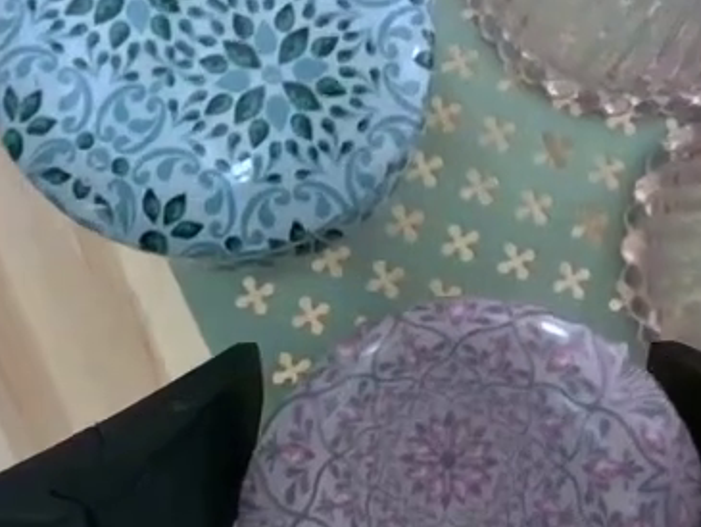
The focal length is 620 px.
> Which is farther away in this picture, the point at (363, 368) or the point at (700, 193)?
the point at (700, 193)
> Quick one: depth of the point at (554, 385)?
7 cm
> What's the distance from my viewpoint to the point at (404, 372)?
7 cm
